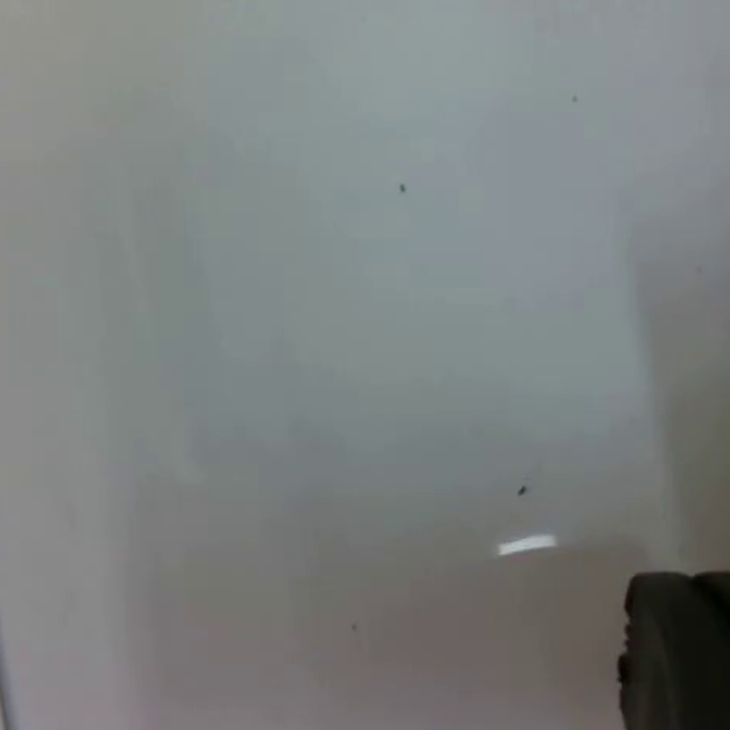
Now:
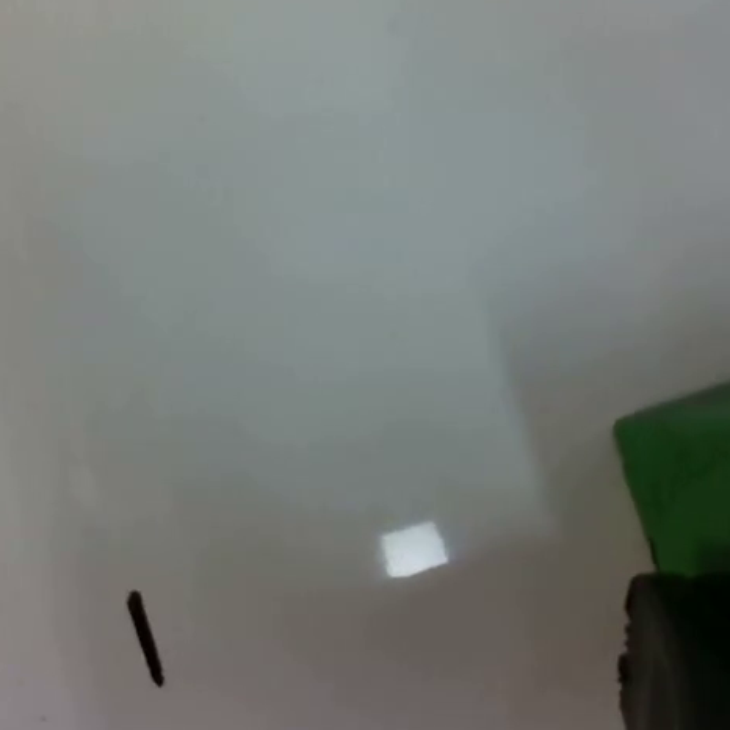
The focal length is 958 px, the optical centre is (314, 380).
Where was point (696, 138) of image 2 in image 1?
out of view
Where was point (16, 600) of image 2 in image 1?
[627, 456]
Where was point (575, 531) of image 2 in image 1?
out of view
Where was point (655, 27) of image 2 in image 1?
out of view
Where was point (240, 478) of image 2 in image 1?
out of view
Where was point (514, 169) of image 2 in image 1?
out of view
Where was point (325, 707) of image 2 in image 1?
out of view
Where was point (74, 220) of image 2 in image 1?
[703, 122]
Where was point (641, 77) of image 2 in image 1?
out of view
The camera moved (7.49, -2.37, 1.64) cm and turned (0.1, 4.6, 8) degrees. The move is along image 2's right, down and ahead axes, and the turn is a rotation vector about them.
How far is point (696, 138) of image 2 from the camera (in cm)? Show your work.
Match in image 1: out of view, so can't triangulate
Depth by eye ≈ 15.6 cm
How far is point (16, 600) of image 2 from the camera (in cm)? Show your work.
Match in image 1: (627, 456)
Lens distortion: small
With the camera's turn undone = (627, 456) rotated by (-0.1, -4.6, -8) degrees = (552, 418)
Shift in x = 552 - 16 = 536 px
Pixels from centre = 552 - 314 = 238 px
Depth = (focal length * move right - pixels from centre * move ahead) / shift = (958 * 7.49 - 238 * 1.64) / 536 = (7175.42 - 390.32) / 536 = 6785.1 / 536 = 12.7 cm
